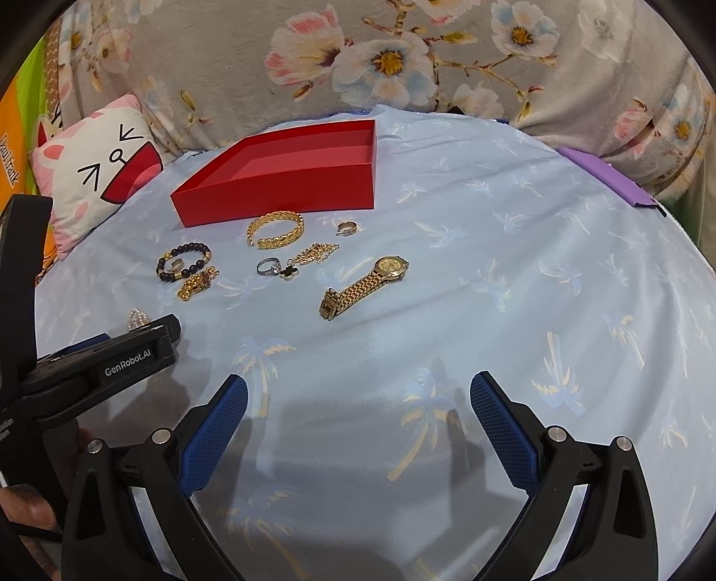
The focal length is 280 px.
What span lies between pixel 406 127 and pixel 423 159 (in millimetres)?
137

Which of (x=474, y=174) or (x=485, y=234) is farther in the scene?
(x=474, y=174)

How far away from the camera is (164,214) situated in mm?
342

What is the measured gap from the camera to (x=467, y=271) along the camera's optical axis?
195 millimetres

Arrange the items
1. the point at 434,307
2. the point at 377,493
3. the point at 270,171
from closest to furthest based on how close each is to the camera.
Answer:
the point at 377,493 → the point at 434,307 → the point at 270,171

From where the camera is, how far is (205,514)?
92mm

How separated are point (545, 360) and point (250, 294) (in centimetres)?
20.8

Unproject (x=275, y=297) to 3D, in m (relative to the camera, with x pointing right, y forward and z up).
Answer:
(-0.061, 0.194, 0.002)

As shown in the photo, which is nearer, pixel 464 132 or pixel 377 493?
pixel 377 493

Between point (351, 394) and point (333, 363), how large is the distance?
2.2cm

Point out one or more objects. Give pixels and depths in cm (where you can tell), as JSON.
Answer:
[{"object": "cat-face pillow", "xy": [99, 174]}, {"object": "grey floral blanket", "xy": [403, 58]}, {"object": "gold watch", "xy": [363, 286], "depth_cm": 19.1}, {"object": "empty red box", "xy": [278, 197], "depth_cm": 26.7}]

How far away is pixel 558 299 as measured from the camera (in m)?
0.169

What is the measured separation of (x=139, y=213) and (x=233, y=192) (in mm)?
295

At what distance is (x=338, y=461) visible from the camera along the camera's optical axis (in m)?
0.116

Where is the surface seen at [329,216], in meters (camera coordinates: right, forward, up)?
(-0.030, 0.270, 0.085)

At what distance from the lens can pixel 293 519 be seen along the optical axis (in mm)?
95

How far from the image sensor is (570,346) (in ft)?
0.467

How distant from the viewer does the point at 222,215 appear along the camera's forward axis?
282 mm
